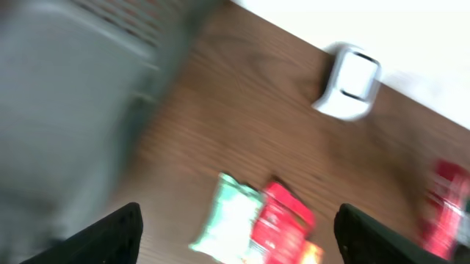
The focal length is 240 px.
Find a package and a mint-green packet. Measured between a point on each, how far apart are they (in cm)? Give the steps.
Package: pixel (284, 223), depth ≈ 40.8 cm
Mint-green packet: pixel (222, 242), depth ≈ 38.2 cm
Difference in the image plane ≈ 10.6 cm
Depth difference = 40.8 - 38.2 = 2.6 cm
Distance = √(difference in the image plane² + depth difference²) = √(10.6² + 2.6²) = 10.9 cm
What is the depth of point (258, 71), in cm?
48.1
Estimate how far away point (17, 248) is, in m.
0.31
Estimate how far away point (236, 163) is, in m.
0.44
